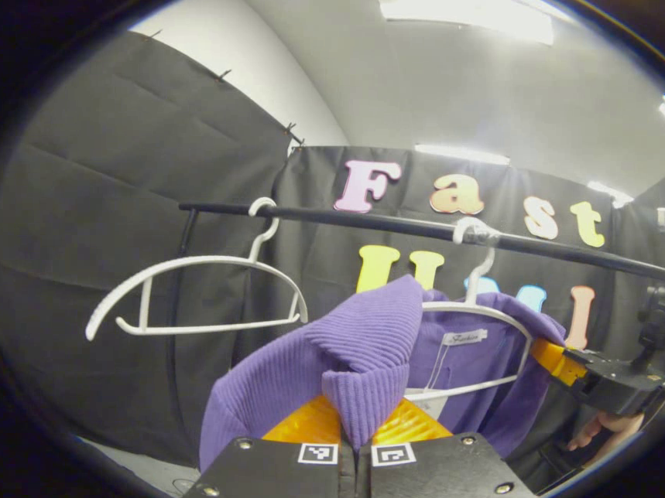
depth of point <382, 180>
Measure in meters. about 1.113 meters
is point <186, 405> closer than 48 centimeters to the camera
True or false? false
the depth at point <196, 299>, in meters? about 0.854 meters
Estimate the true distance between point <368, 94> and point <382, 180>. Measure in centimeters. about 161.3 centimeters
